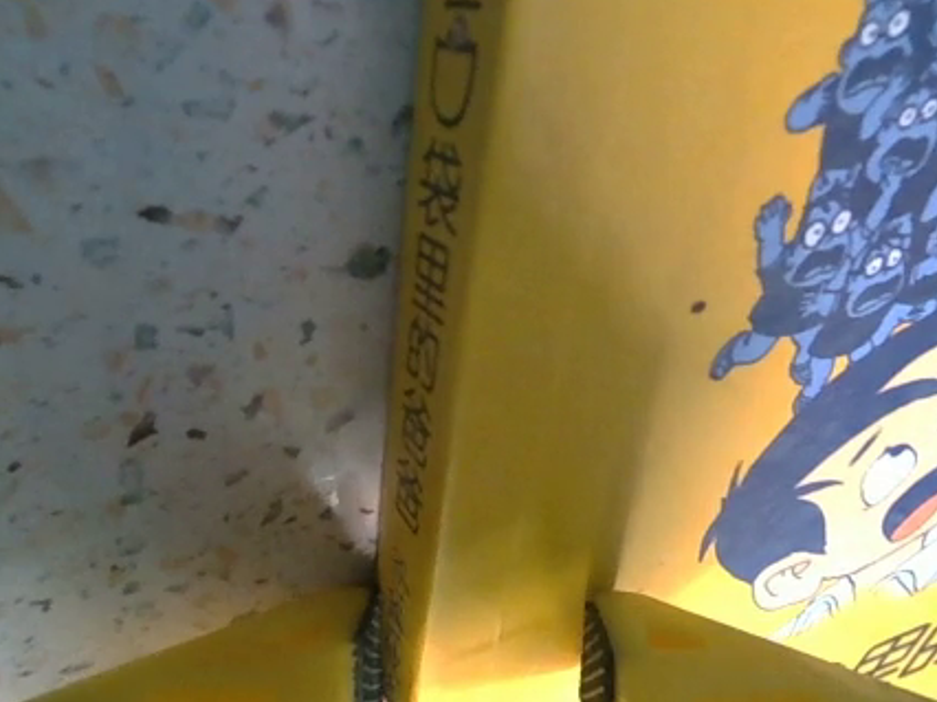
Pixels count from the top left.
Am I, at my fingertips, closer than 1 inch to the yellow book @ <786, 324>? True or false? False.
